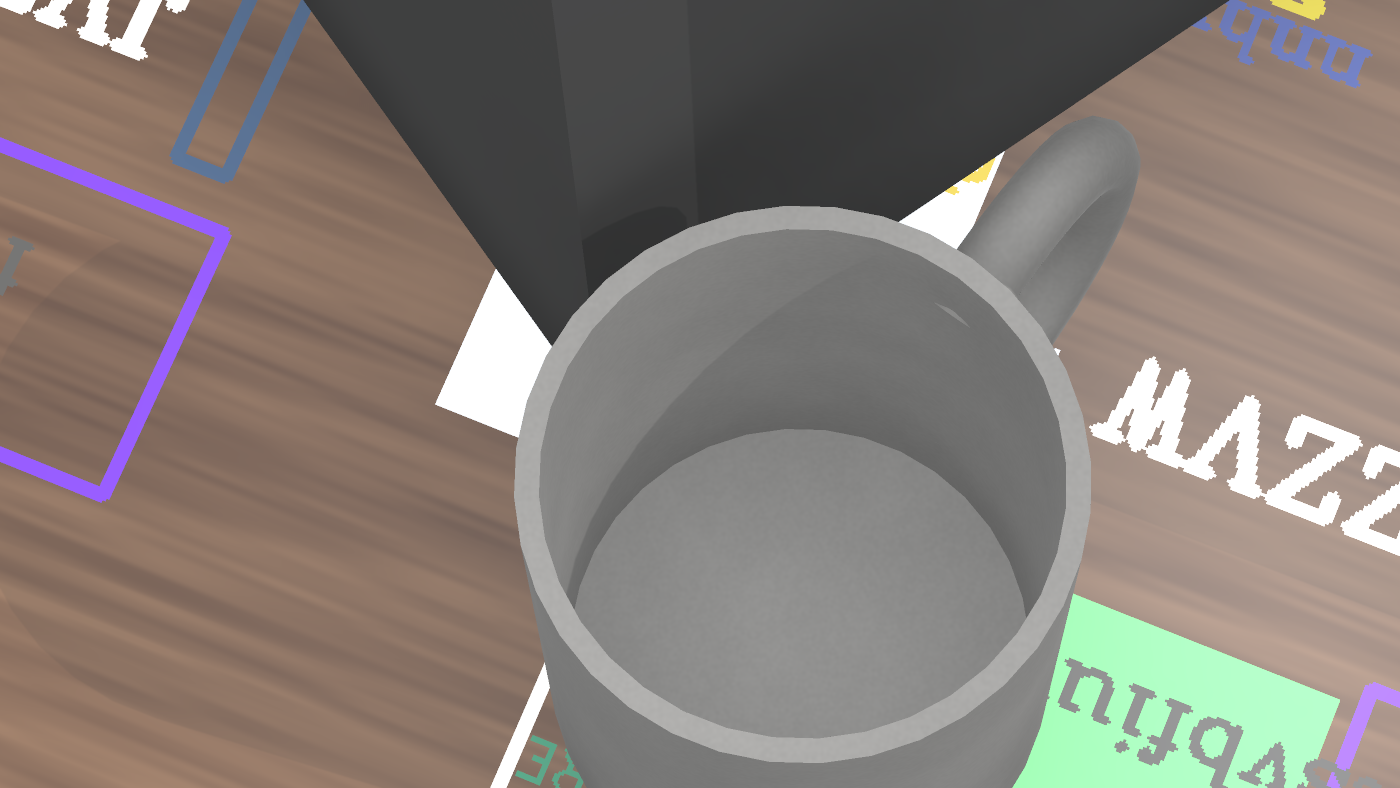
I want to know how far the spot at column 718, row 457 is from the camera. (Unit: inches)
Answer:
26.8
Do you think the spot at column 999, row 290 or the spot at column 200, row 386 is closer to the camera?
Answer:
spot at column 999, row 290
depth of the mug at column 820, row 490
(Unit: inches)
Answer:
26.7
i need the depth for the spot at column 669, row 480
(Unit: inches)
Answer:
26.8
Work out how far the mug at column 820, row 490 is from the spot at column 1183, row 159. (Unit: inches)
Answer:
2.8
Need depth of the spot at column 783, row 703 from the camera. (Unit: inches)
Answer:
26.4
the depth at the spot at column 1183, row 159 in inches?
Answer:
27.4
